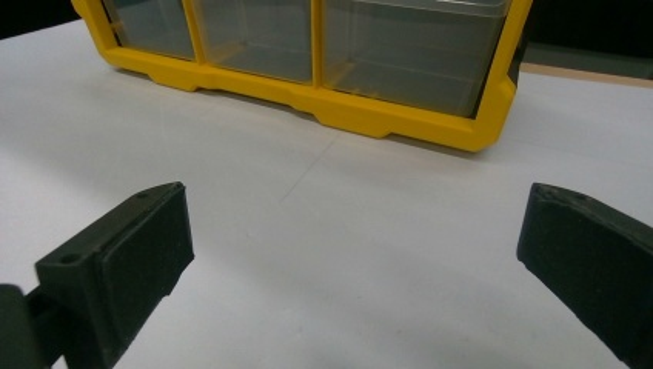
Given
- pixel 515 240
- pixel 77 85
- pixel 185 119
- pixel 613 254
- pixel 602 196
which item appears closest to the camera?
pixel 613 254

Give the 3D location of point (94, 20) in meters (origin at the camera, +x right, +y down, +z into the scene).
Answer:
(-0.229, -0.162, 0.329)

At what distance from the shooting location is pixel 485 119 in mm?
206

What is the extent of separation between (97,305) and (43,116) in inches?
12.52

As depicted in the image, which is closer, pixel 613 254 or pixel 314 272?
pixel 613 254

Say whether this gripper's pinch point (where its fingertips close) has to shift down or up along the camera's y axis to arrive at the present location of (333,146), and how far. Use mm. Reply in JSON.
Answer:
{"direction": "up", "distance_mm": 34}

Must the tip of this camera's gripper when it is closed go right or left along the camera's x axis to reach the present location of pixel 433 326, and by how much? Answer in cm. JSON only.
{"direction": "right", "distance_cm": 3.7}

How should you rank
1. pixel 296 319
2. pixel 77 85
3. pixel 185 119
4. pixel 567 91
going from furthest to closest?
1. pixel 77 85
2. pixel 567 91
3. pixel 185 119
4. pixel 296 319

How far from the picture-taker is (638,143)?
0.24 m

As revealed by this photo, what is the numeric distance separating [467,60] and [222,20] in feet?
0.63

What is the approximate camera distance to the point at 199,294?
0.15m

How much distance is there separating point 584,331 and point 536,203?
0.10 metres

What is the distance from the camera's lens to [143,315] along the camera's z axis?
0.218 ft

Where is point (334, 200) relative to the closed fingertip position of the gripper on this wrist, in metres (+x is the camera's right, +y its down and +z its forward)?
(-0.003, 0.003, 0.090)

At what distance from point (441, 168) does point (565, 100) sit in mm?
165

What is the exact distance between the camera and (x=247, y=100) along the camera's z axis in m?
0.31

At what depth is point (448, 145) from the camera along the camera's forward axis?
0.745 ft

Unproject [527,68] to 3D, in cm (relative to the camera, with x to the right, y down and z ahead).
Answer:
(22.3, -12.8, 36.8)

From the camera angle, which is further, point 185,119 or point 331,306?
point 185,119

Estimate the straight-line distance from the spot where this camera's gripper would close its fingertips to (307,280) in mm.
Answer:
64

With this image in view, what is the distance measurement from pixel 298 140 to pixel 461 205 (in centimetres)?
12.4

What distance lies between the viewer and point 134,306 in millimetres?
64

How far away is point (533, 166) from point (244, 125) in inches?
8.46

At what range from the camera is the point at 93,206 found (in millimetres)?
199

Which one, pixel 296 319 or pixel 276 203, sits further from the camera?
pixel 276 203

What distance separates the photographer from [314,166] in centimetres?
22.8

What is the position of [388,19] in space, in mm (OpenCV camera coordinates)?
(40, -105, 211)
